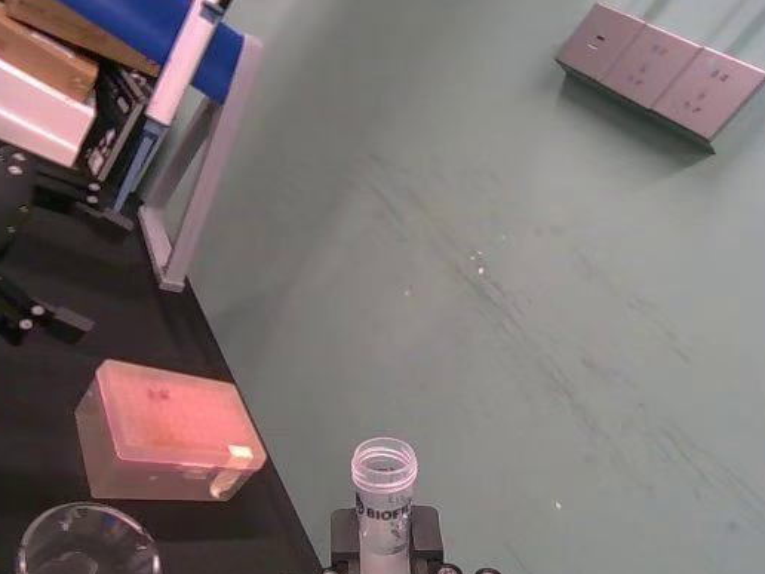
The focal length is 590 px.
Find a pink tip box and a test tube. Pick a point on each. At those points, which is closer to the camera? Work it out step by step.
Pink tip box: pixel (168, 435), depth: about 39.5 cm
Test tube: pixel (384, 462), depth: about 14.7 cm
Comparison: 14.7 < 39.5
Closer to the camera: test tube
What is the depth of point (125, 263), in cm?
63.3
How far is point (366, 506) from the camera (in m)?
0.15
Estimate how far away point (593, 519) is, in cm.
67.7
